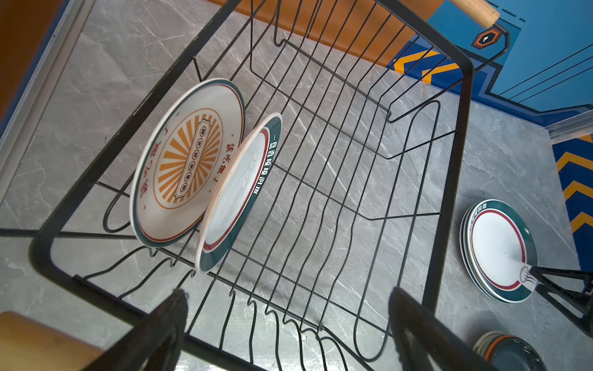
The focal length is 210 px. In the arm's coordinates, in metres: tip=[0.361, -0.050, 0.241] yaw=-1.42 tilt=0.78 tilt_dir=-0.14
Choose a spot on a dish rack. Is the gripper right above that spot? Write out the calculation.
Dish rack: at (295, 271)
Where the gripper would land: (244, 262)
Gap right in the image ≈ 0.078 m
Gap up in the image ≈ -0.015 m
Image right, in the arm's axes = (cos(yaw), sin(yaw)) = (cos(-1.42), sin(-1.42)) = (0.150, -0.989)
Image up, in the arm's axes = (-sin(yaw), cos(yaw)) = (0.989, 0.150)
Move = gap right · image right + gap up · image up = 0.078 · (0.150, -0.989) + (-0.015) · (0.989, 0.150) = (-0.003, -0.079) m
Goal = tip + move = (0.361, -0.050) + (-0.003, -0.079) = (0.358, -0.129) m
Length of the move = √((-0.003)² + (-0.079)²) = 0.079 m
Lined up (within 0.02 m)? 0.079 ≥ 0.02, so no
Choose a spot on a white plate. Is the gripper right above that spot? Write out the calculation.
White plate: at (194, 141)
Where the gripper would land: (244, 262)
Gap right in the image ≈ -0.066 m
Gap up in the image ≈ 0.122 m
Image right, in the arm's axes = (cos(yaw), sin(yaw)) = (cos(-1.42), sin(-1.42)) = (0.150, -0.989)
Image up, in the arm's axes = (-sin(yaw), cos(yaw)) = (0.989, 0.150)
Move = gap right · image right + gap up · image up = -0.066 · (0.150, -0.989) + 0.122 · (0.989, 0.150) = (0.111, 0.084) m
Goal = tip + move = (0.361, -0.050) + (0.111, 0.084) = (0.472, 0.034) m
Length of the move = √(0.111² + 0.084²) = 0.139 m
Lined up (within 0.02 m)? 0.139 ≥ 0.02, so no
